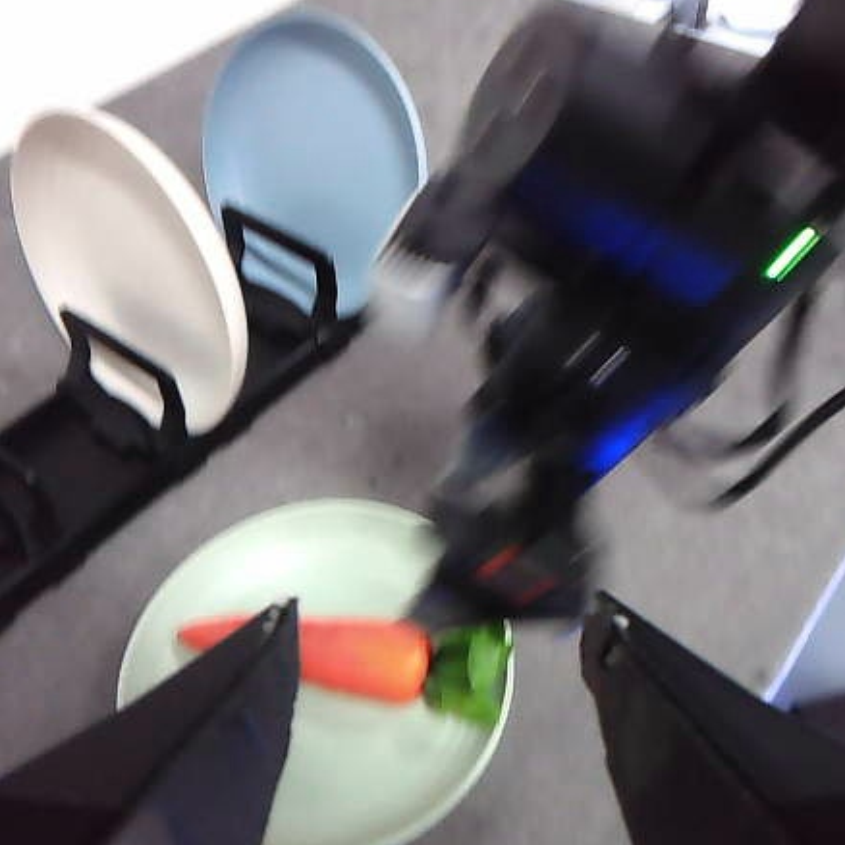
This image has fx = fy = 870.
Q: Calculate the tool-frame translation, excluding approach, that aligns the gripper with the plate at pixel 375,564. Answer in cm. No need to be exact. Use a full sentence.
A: It's 4 cm to the left and 17 cm down in the gripper's frame.
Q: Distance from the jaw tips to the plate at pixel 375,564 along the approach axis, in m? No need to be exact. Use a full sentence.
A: The approach depth from the fingertips to the plate at pixel 375,564 is about 0.34 m.
